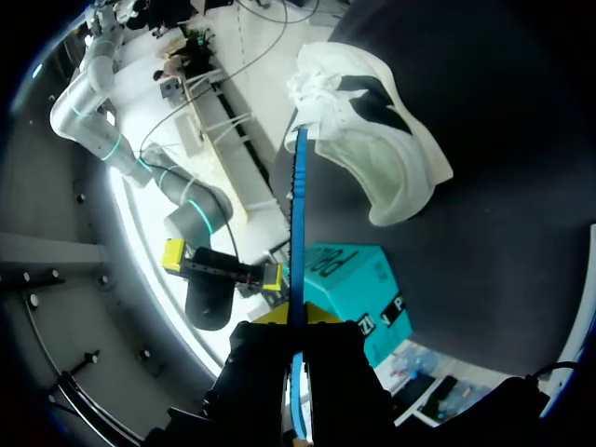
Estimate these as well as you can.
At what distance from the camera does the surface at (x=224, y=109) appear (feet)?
10.2
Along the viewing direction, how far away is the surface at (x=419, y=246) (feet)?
1.0
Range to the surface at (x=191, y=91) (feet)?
8.6
